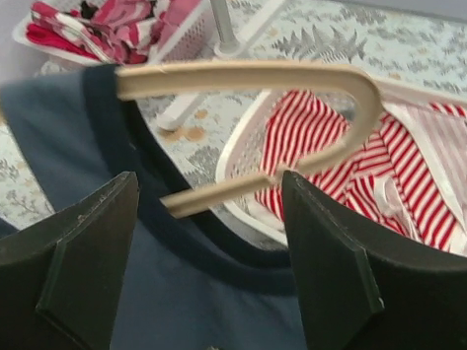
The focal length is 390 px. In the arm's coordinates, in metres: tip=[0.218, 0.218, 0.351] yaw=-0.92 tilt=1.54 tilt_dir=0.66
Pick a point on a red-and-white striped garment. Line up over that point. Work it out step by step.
Red-and-white striped garment: pixel (432, 175)
Where the gripper would land: (293, 342)
Offset right in the picture ≈ 0.166 m
Offset up in the picture ≈ 0.132 m
Picture right, in the arm's axes = (cos(yaw), sin(yaw)) = (cos(-0.92), sin(-0.92)) = (0.606, -0.796)
Picture up, in the arm's axes = (-sin(yaw), cos(yaw)) = (0.796, 0.606)
Move = offset right × picture right + offset up × picture up = 0.166 × (0.606, -0.796) + 0.132 × (0.796, 0.606) = (0.206, -0.052) m
New position = tip + move = (0.218, 0.218) + (0.206, -0.052) = (0.424, 0.166) m
Distance to move = √(0.206² + (-0.052)²) = 0.212 m
Lined up to begin with (within 0.02 m)? 0.212 ≥ 0.02, so no
